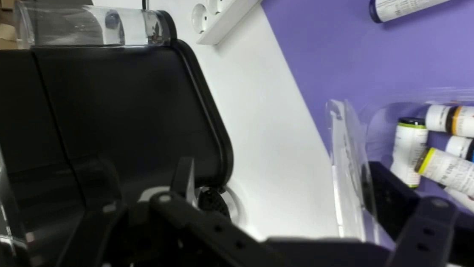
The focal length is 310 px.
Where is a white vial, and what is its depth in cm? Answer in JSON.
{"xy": [448, 169], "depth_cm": 23.6}
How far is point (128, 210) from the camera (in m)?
0.113
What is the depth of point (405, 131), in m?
0.271
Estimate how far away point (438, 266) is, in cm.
7.7
